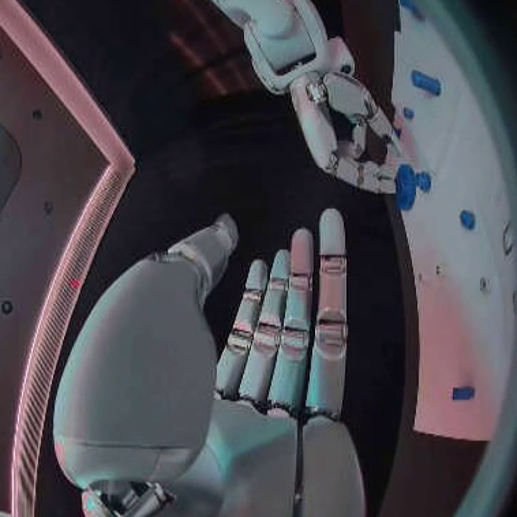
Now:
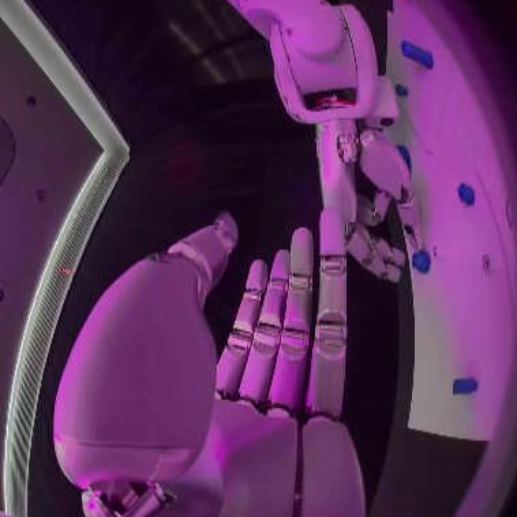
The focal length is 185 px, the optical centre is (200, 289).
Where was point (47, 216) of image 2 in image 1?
[54, 228]
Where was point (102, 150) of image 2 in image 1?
[109, 163]
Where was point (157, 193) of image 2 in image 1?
[164, 205]
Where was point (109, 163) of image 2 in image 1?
[115, 175]
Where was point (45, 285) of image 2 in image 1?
[53, 297]
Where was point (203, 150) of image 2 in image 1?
[209, 162]
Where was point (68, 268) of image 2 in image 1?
[77, 279]
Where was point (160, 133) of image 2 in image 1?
[165, 145]
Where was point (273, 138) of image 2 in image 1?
[277, 149]
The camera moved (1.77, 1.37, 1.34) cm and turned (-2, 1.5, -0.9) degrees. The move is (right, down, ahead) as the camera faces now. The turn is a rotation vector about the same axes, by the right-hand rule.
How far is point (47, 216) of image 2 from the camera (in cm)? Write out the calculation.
In image 1: (54, 228)
Lens distortion: too large to triangulate
Estimated depth: about 99.3 cm
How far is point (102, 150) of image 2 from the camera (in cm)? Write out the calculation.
In image 1: (109, 163)
Lens distortion: too large to triangulate
Estimated depth: about 127.9 cm
